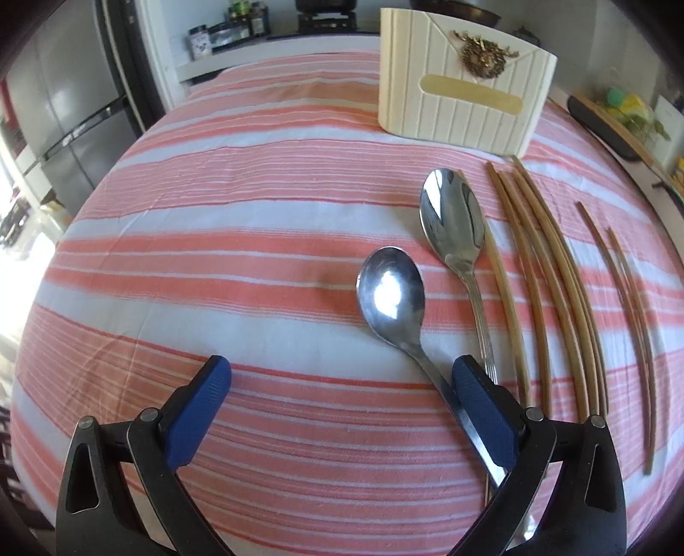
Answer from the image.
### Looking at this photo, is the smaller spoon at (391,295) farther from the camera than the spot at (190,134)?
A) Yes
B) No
B)

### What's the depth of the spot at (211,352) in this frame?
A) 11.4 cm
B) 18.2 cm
A)

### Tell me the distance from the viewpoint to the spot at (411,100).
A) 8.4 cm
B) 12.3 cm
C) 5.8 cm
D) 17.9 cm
D)

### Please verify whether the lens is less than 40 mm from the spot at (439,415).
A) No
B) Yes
A)

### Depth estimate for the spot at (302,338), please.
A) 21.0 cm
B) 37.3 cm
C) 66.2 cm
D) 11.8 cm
D)

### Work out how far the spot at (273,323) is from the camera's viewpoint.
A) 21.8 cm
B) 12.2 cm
B)

